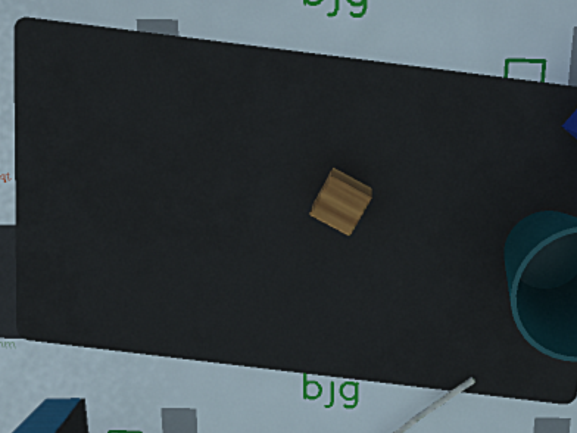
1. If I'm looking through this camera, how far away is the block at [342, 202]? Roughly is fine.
Maybe 42 cm.
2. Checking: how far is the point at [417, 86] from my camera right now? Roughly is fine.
42 cm from the camera.
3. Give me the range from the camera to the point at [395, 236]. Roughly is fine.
Roughly 45 cm from the viewpoint.
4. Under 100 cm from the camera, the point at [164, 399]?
Yep.
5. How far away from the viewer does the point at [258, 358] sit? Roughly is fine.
It's about 48 cm away.
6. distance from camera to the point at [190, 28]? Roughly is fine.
The camera is 43 cm from the point at [190, 28].
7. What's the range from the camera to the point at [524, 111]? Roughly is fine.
The camera is 42 cm from the point at [524, 111].
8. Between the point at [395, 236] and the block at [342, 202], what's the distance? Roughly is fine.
Roughly 5 cm.
